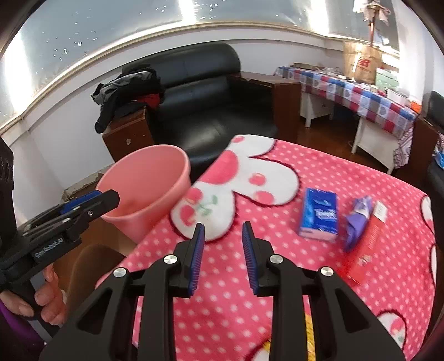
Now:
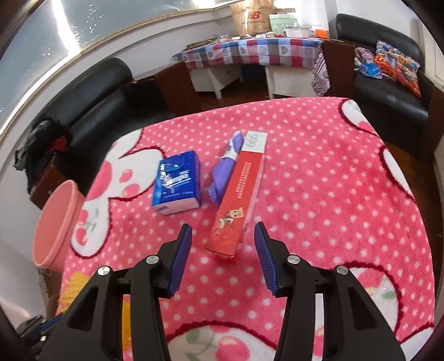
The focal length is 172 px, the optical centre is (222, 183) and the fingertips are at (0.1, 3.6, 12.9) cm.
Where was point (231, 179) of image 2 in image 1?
[367, 233]
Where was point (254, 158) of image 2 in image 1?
[380, 224]
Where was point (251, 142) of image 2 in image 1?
[379, 211]
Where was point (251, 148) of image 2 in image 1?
[379, 216]
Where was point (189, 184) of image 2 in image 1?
[336, 223]
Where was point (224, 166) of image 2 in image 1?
[360, 221]
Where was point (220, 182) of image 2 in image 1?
[357, 231]
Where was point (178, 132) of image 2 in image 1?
[312, 163]
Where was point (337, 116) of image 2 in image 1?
[418, 208]
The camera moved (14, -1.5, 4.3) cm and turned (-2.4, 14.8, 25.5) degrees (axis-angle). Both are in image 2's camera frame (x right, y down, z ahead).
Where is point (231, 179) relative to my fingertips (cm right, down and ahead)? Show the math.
In image 1: (367, 233)
Lens distortion: too large to triangulate
Depth ≈ 15.3 cm
Right of the camera = (x - centre x) · depth / focal length = (231 - 222) · 15.3 / 172 = 0.8 cm
Down from the camera = (y - centre y) · depth / focal length = (179 - 183) · 15.3 / 172 = -0.4 cm
From the fingertips = (right, down, depth) - fingertips = (0.8, -0.4, 15.3) - (0.1, 3.6, 12.9) = (0.7, -4.0, 2.4) cm
Between the fingers? no
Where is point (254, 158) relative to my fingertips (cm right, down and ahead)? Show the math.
In image 1: (380, 224)
Lens distortion: too large to triangulate
Depth ≈ 16.2 cm
Right of the camera = (x - centre x) · depth / focal length = (254 - 222) · 16.2 / 172 = 3.0 cm
Down from the camera = (y - centre y) · depth / focal length = (158 - 183) · 16.2 / 172 = -2.4 cm
From the fingertips = (right, down, depth) - fingertips = (3.0, -2.4, 16.2) - (0.1, 3.6, 12.9) = (2.9, -6.0, 3.3) cm
Between the fingers? no
